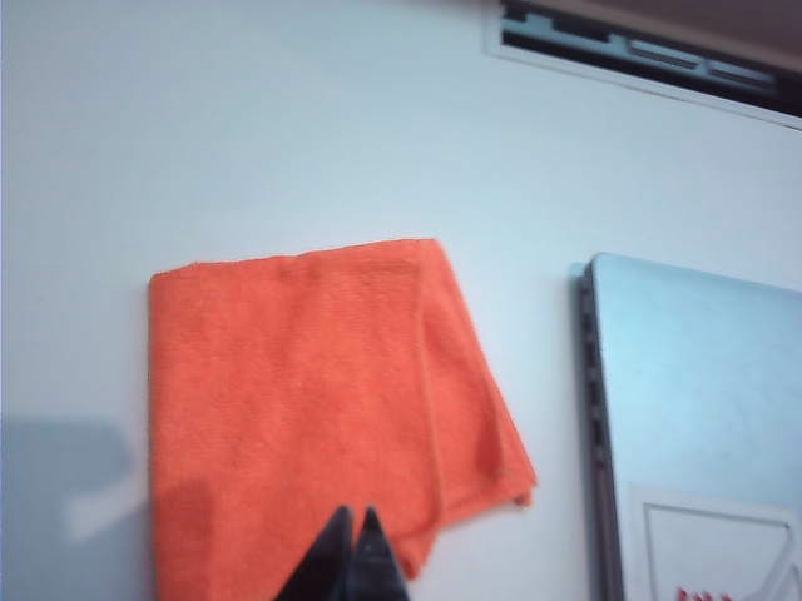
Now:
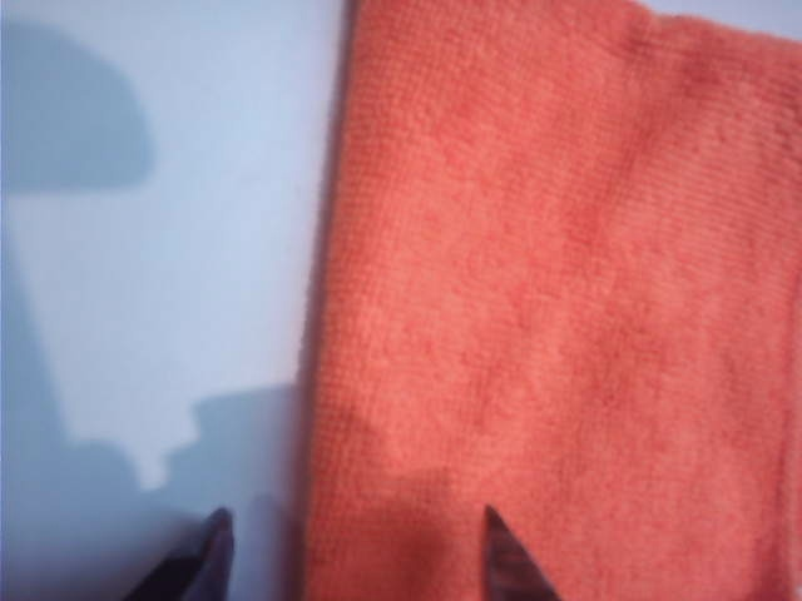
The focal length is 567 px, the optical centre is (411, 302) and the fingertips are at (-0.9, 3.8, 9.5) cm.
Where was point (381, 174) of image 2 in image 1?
[162, 367]
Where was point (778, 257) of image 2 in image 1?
[398, 339]
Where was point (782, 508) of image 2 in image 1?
[434, 468]
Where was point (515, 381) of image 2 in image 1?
[254, 440]
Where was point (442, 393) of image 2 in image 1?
[213, 454]
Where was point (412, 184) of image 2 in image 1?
[180, 366]
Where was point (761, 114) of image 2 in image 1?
[350, 281]
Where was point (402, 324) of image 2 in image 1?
[186, 428]
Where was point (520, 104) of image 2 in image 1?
[230, 316]
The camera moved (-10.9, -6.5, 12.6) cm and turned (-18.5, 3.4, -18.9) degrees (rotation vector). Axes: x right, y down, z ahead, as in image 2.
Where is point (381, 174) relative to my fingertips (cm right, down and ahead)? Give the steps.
Same point in image 1: (162, 367)
Lens distortion: small
Corrected for the turn = (162, 367) rotated by (18.5, -3.4, 18.9) degrees = (133, 87)
Disparity in x = 133 - 381 = -248 px
Pixels from centre = 133 - 411 = -278 px
Depth = (focal length × move right - pixels from centre × move ahead) / disparity = (567 × (-10.9) - (-278) × 12.6) / (-248) = (-6180.3 - (-3502.8)) / (-248) = -2677.5 / (-248) = 10.8 cm
Right of the camera = (x - centre x) × depth / focal length = (381 - 411) × 10.8 / 567 = -0.6 cm
Down from the camera = (y - centre y) × depth / focal length = (174 - 302) × 10.8 / 567 = -2.4 cm
Offset = (right, down, depth) - fingertips = (-0.6, -2.4, 10.8) - (-0.9, 3.8, 9.5) = (0.3, -6.2, 1.3) cm
Is that point where the fingertips would close? no
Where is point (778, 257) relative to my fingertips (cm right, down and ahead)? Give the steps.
Same point in image 1: (398, 339)
Lens distortion: small
Corrected for the turn = (398, 339) rotated by (18.5, -3.4, 18.9) degrees = (383, 143)
Disparity in x = 383 - 778 = -395 px
Pixels from centre = 383 - 411 = -28 px
Depth = (focal length × move right - pixels from centre × move ahead) / disparity = (567 × (-10.9) - (-28) × 12.6) / (-395) = (-6180.3 - (-352.8)) / (-395) = -5827.5 / (-395) = 14.8 cm
Right of the camera = (x - centre x) × depth / focal length = (778 - 411) × 14.8 / 567 = 9.6 cm
Down from the camera = (y - centre y) × depth / focal length = (257 - 302) × 14.8 / 567 = -1.2 cm
Offset = (right, down, depth) - fingertips = (9.6, -1.2, 14.8) - (-0.9, 3.8, 9.5) = (10.5, -5.0, 5.3) cm
Is that point where the fingertips would close? no
